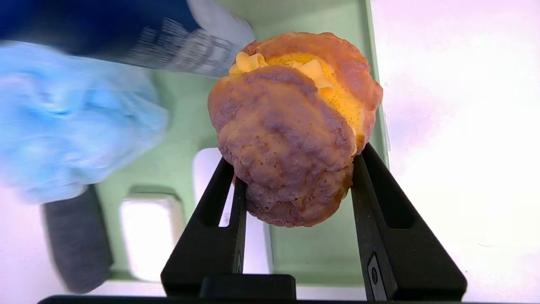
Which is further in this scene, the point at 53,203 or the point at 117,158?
the point at 53,203

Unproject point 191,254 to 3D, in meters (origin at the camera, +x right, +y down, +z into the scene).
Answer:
(-0.024, 0.032, 0.085)

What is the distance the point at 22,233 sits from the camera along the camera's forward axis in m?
0.353

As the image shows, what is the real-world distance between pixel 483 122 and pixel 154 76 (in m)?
0.283

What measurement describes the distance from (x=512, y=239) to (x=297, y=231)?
16.4 centimetres

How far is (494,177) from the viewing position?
20.1 cm

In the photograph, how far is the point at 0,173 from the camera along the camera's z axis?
0.177m

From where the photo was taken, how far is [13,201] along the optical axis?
350 millimetres

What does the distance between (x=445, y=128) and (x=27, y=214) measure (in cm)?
47.0

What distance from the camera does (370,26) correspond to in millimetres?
210

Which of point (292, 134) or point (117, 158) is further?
point (117, 158)

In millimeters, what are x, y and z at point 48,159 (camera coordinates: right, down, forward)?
(-146, 5, 181)

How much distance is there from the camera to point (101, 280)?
28.9 cm

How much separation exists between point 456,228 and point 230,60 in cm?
21.2

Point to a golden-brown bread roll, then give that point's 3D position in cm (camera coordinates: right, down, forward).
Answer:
(291, 126), at (0.8, -0.9, 10.0)

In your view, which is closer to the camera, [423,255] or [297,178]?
[423,255]

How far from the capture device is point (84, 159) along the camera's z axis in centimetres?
19.1

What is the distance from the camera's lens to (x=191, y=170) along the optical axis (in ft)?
0.883
